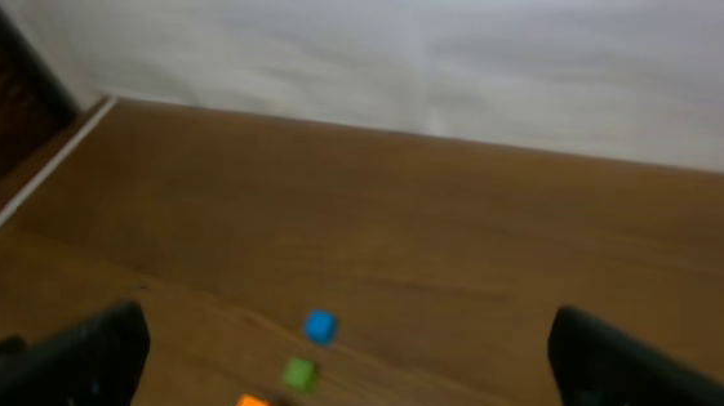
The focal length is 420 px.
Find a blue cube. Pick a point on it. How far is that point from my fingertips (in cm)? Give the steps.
Where the fingertips would meet: pixel (346, 324), depth ≈ 9.9 cm
Blue cube: pixel (319, 326), depth ≈ 48.9 cm
Forward = object depth - fingertip depth = 48.9 - 9.9 = 39.0 cm
Right of the fingertips ≈ -3.0 cm
Down from the fingertips ≈ 12.2 cm
Total distance = √(forward² + right² + down²) = √(39.0² + (-3.0)² + 12.2²) = 41.0 cm
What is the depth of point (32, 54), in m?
0.881
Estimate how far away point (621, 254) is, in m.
0.495
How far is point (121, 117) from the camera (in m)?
0.915
